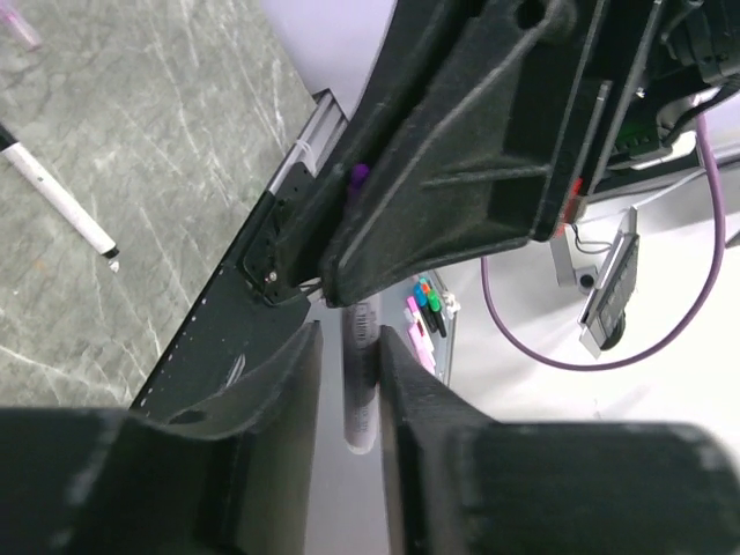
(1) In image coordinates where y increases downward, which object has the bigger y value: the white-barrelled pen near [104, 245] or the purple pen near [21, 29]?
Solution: The white-barrelled pen.
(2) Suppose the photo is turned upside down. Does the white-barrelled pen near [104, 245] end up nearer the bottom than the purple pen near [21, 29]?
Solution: No.
